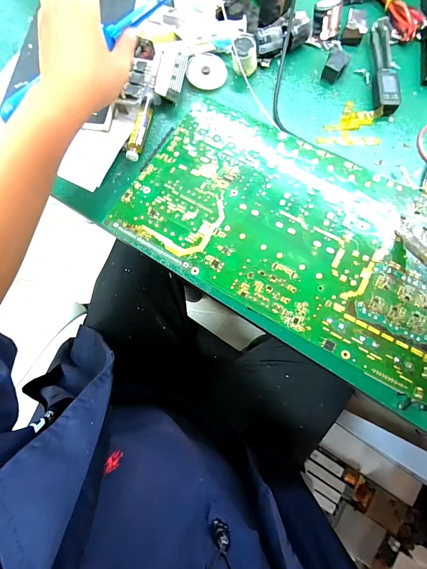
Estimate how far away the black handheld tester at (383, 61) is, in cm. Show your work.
Edge pixels: (384, 16), (388, 117)
True size ≈ 13.1 cm
Apparent size = √((388 - 384)² + (117 - 16)²) = 101 px
Focal length ≈ 280 px
Distance from the camera = focal length × true size / apparent size = 280 × 13.1 / 101 = 36.3 cm
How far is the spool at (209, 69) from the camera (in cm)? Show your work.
Edge pixels: (185, 72), (227, 72)
True size ≈ 5.6 cm
Apparent size = 227 - 185 = 42 px
Distance from the camera = focal length × true size / apparent size = 280 × 5.6 / 42 = 37.3 cm
